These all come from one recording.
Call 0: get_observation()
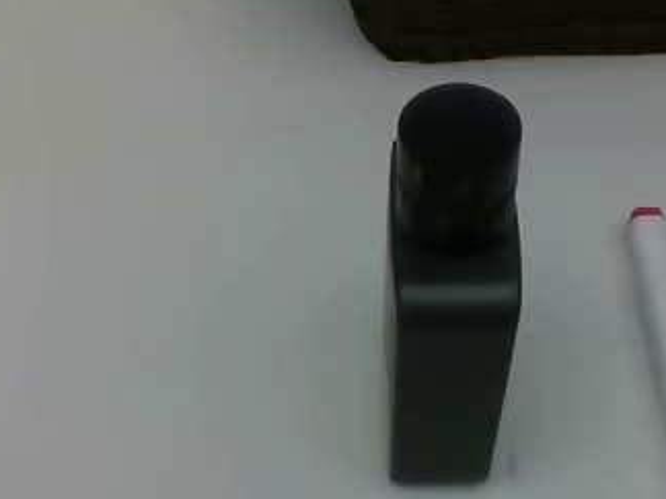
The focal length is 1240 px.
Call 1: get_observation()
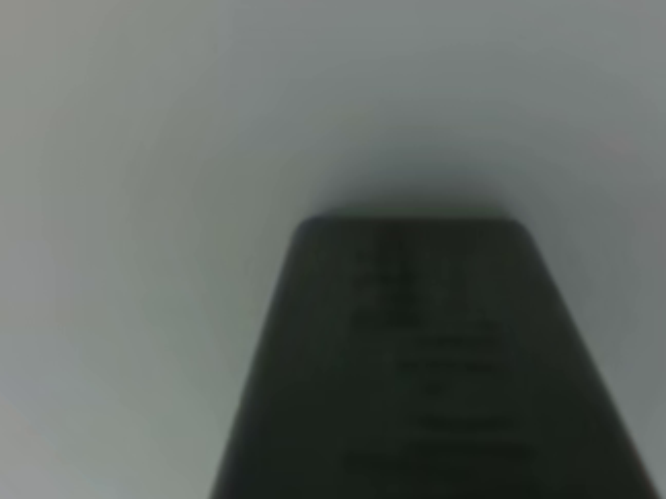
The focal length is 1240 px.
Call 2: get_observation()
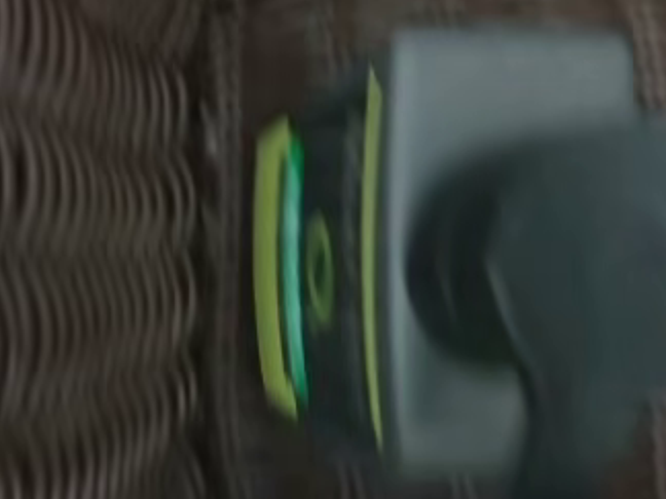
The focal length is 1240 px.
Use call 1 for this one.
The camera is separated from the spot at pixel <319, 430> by 9.5 centimetres.
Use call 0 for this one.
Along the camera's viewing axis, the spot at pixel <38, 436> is 42.2 centimetres out.
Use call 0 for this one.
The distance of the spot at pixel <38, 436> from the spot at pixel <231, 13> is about 22.3 centimetres.
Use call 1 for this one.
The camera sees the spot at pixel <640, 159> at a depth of 17.0 centimetres.
